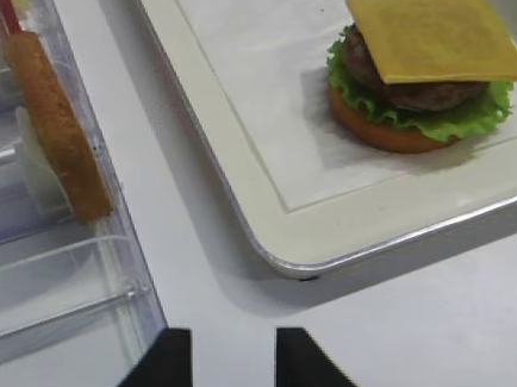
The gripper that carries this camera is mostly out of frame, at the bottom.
- left shift needed to align gripper with the cheese?
1: Yes
2: No
- 2
- Tell me the along-axis distance from the gripper's tips to the cheese.
1: 6 cm
2: 13 cm
3: 26 cm
- 3
- How far is the cheese displaced vertically from the end effector's aim, in the end effector frame?
1: up: 5 cm
2: down: 5 cm
- 1
